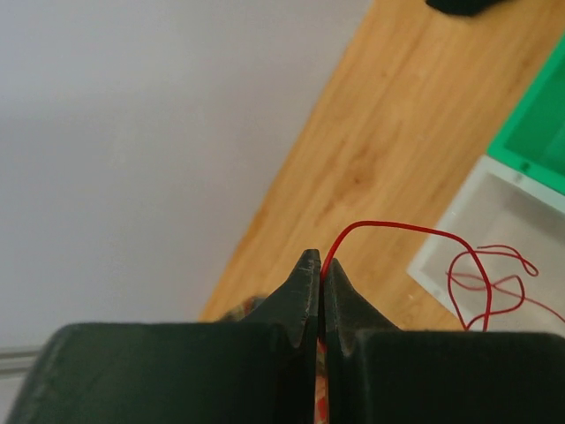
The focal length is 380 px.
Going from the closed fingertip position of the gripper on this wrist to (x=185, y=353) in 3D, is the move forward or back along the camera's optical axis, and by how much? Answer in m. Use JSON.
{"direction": "back", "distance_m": 0.114}

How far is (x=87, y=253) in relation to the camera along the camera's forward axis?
1.800 ft

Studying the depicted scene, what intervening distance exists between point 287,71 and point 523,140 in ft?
1.100

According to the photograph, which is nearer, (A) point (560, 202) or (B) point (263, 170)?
(A) point (560, 202)

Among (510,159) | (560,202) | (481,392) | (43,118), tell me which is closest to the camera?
(481,392)

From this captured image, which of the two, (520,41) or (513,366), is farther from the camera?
(520,41)

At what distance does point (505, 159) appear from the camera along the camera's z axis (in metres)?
0.277

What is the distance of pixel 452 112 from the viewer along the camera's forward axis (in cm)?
40.4

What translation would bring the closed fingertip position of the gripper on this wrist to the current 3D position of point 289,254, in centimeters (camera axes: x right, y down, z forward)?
(-0.5, 4.3, 41.7)

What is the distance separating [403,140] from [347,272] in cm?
17.7

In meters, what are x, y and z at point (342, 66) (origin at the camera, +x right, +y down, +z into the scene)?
(0.089, -0.211, 0.549)

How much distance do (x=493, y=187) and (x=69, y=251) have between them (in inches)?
20.37

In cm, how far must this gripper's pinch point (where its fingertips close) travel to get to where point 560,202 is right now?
20.4

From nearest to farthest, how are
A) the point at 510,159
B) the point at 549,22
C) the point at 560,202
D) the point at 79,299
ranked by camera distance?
the point at 560,202 < the point at 510,159 < the point at 549,22 < the point at 79,299

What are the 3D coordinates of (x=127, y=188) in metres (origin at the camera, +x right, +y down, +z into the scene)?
(-0.201, -0.031, 0.523)

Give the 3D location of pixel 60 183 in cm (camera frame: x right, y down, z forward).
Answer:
(-26.2, -3.4, 48.1)

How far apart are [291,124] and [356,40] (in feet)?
0.500

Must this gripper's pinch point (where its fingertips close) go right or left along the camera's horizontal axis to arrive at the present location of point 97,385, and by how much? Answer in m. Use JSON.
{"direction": "left", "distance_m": 0.031}

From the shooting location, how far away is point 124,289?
61.0 centimetres

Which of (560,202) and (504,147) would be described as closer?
(560,202)

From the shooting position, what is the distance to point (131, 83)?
455 mm

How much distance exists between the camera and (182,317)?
0.705 m

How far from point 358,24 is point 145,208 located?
1.312 ft

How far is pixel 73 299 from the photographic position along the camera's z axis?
0.577m

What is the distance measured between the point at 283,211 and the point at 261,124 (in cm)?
13.3

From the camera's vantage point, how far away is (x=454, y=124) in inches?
15.77

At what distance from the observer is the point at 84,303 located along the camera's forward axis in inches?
23.26
